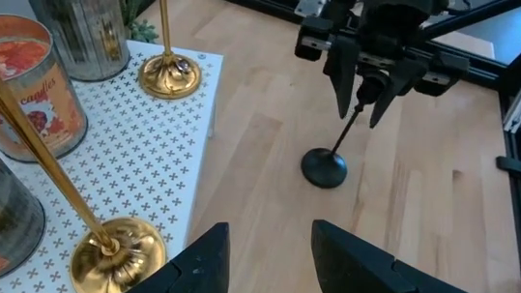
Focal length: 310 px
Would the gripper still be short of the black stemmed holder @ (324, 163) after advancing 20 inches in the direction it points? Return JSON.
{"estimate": false}

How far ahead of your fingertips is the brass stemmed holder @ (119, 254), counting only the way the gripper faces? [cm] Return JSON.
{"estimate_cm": 9}

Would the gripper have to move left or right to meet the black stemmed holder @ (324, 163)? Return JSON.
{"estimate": "right"}

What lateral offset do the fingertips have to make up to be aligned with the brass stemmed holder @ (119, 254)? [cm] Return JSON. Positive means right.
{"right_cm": -9}

